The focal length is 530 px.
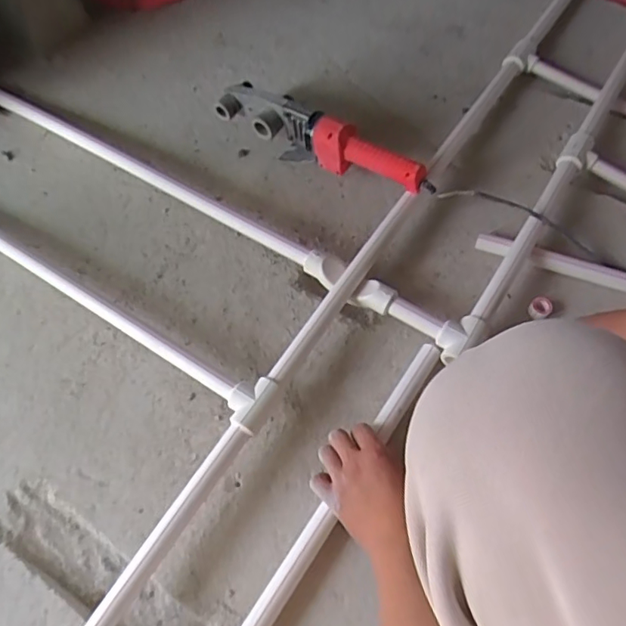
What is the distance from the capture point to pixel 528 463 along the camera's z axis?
0.697 feet

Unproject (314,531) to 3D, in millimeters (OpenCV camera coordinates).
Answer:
(2, 238, 580)

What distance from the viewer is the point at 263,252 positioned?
2.524 ft

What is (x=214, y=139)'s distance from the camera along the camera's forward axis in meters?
0.87

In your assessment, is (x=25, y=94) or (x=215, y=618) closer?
(x=215, y=618)

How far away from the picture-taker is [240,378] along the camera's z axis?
684 millimetres

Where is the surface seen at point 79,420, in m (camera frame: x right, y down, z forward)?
(-0.296, 0.137, 0.678)

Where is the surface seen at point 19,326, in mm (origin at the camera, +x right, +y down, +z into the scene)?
(-407, 18, 740)

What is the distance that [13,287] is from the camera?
30.01 inches

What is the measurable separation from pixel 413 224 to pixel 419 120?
227mm

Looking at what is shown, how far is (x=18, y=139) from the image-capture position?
2.924 feet

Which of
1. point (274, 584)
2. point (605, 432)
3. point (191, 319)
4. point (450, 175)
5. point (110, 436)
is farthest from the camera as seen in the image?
point (450, 175)

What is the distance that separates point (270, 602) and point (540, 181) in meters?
0.69

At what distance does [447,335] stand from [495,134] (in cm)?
39.3

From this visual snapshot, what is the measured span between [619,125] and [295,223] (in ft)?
1.85

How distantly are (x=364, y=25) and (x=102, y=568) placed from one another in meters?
0.93

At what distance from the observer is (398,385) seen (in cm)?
65.9

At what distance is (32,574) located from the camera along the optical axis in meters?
0.59

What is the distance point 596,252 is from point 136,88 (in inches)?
31.50

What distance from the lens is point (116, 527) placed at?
0.61 meters

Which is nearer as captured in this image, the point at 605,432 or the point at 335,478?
the point at 605,432

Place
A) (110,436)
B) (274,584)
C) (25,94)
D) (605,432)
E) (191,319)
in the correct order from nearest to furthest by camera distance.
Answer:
(605,432) < (274,584) < (110,436) < (191,319) < (25,94)

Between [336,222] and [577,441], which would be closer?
[577,441]
